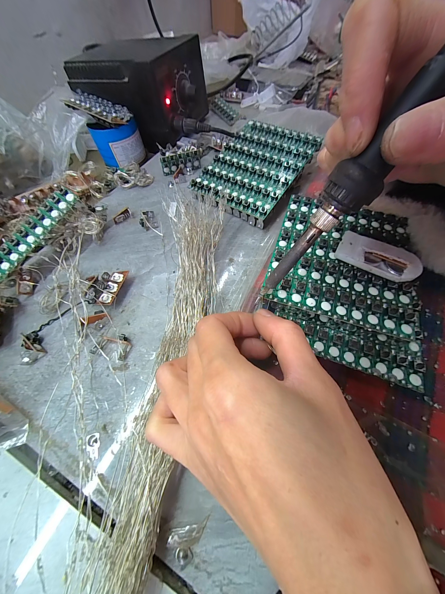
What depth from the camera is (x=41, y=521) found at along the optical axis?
11.1cm

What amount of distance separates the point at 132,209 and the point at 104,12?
40.9 cm

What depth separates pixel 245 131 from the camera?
258 millimetres

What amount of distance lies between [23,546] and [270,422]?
0.482ft

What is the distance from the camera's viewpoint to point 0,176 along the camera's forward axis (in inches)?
9.41

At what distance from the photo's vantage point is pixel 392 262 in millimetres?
142

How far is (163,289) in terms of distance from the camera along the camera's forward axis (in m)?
0.184

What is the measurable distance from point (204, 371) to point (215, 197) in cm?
18.9

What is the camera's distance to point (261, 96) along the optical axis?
0.338 m

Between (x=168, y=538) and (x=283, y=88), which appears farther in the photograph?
(x=283, y=88)

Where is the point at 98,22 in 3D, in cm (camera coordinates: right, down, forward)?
(-20.7, -45.6, 35.5)

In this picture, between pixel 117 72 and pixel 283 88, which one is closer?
pixel 117 72

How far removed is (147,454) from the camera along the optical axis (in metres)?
0.114

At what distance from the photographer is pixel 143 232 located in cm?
21.8

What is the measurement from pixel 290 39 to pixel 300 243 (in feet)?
1.748

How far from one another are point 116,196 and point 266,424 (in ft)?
0.896

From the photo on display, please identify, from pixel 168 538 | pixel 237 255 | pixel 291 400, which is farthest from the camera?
pixel 237 255

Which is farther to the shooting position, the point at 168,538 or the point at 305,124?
the point at 305,124

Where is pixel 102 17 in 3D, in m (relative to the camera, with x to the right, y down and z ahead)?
(-0.201, -0.466, 0.356)

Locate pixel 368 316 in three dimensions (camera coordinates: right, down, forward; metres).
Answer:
(0.093, 0.012, 0.135)

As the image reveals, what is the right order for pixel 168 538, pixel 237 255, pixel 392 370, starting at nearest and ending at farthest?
pixel 168 538
pixel 392 370
pixel 237 255

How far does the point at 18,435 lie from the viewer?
0.130 meters

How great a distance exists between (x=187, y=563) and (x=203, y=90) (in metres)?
0.467
